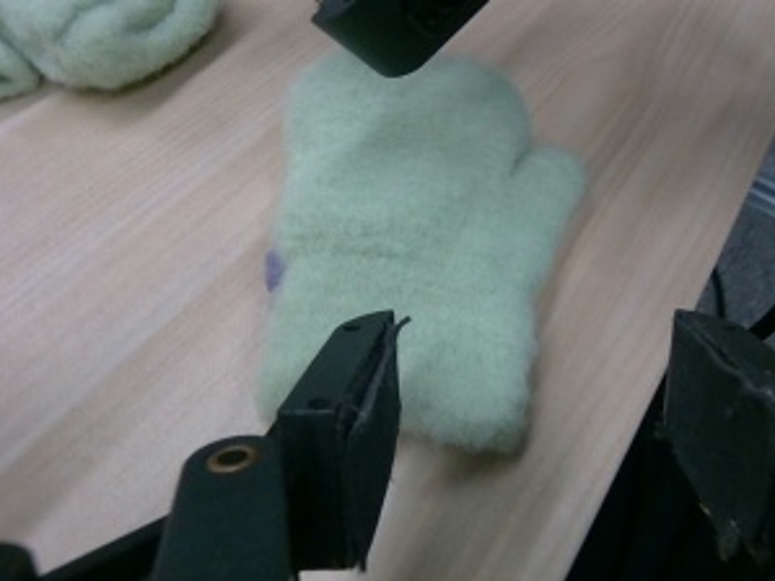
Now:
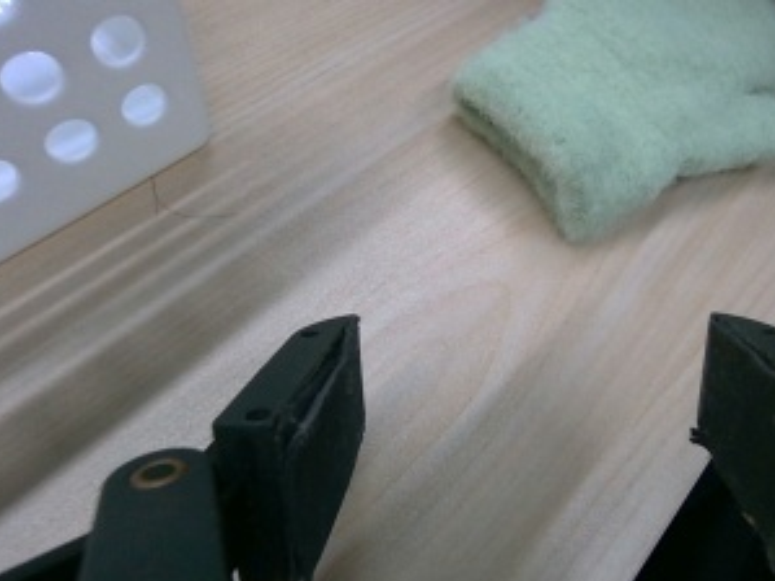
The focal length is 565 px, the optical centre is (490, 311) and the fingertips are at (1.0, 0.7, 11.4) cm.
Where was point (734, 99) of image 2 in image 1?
[511, 193]
